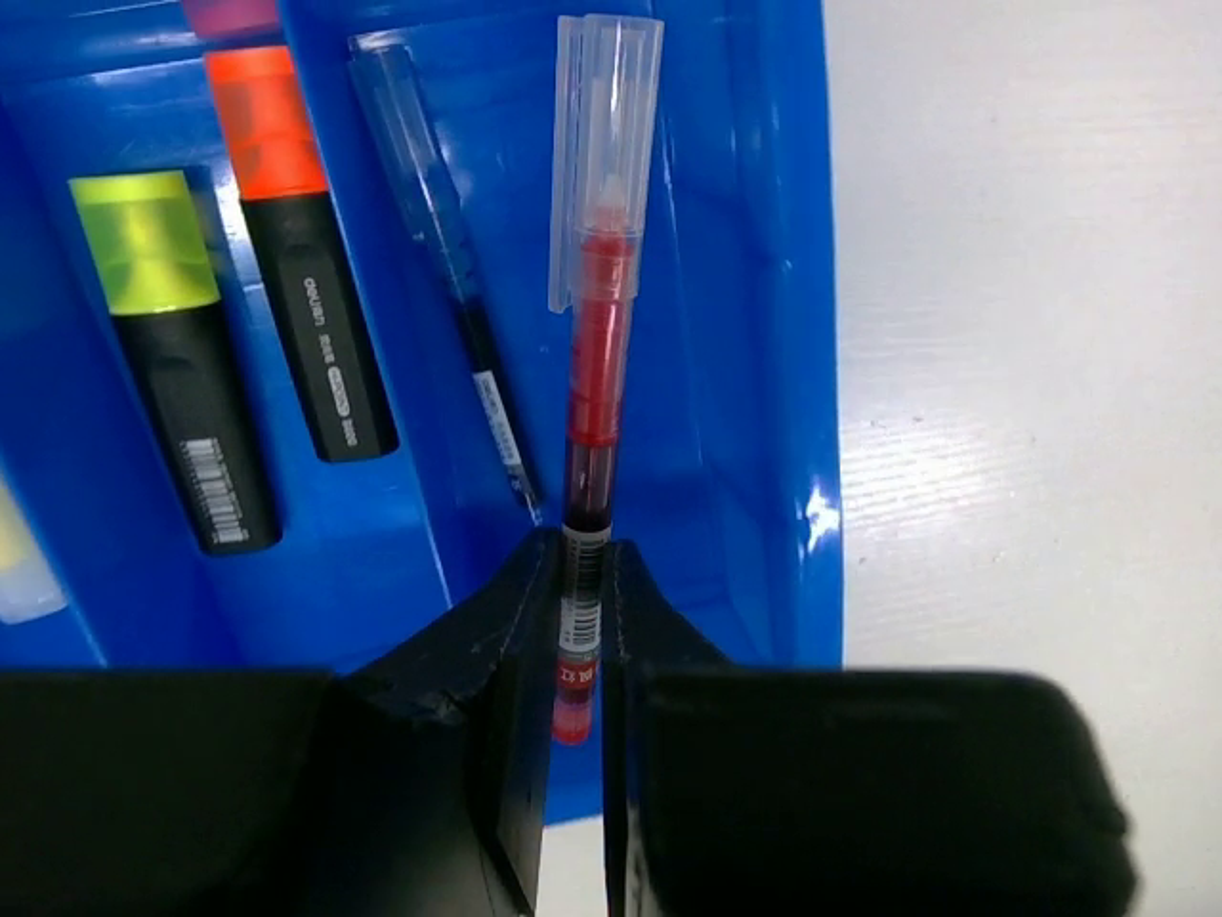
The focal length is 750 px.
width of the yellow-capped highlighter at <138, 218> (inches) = 1
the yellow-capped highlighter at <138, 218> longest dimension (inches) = 4
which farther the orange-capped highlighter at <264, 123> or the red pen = orange-capped highlighter
